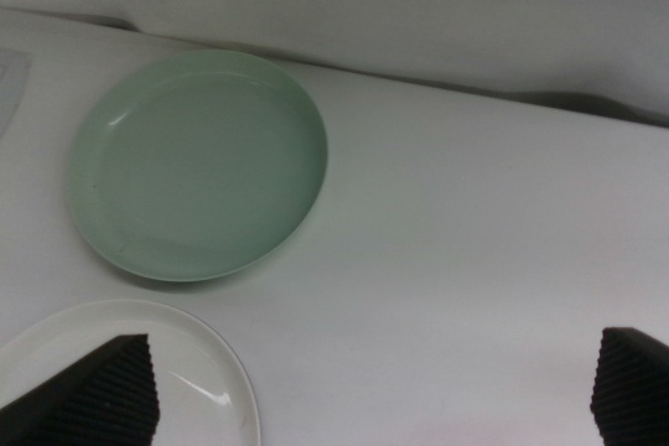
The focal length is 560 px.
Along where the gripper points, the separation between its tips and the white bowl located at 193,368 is 216 mm.
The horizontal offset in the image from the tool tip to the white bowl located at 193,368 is 112 mm to the left.
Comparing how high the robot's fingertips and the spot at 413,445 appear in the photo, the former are higher.
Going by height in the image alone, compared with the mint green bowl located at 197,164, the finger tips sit lower.
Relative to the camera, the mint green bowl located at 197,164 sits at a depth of 442 mm.
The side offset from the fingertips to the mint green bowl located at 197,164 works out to 130 mm to the left.
